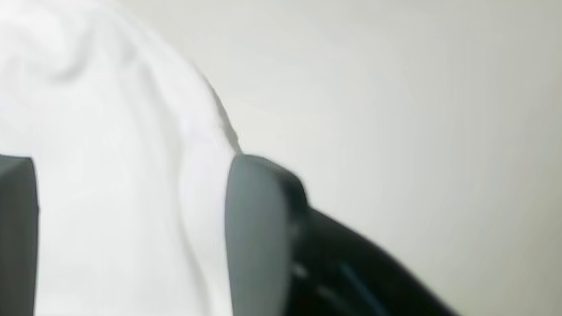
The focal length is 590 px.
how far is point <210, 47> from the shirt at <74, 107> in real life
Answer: 0.064 m.
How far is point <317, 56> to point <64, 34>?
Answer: 0.113 m.
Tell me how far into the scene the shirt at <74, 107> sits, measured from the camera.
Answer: 0.246 m.
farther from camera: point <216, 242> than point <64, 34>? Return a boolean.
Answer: False
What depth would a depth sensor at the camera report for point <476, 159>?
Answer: 0.209 m.
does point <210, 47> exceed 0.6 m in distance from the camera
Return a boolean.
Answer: False
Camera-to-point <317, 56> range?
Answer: 0.229 m.
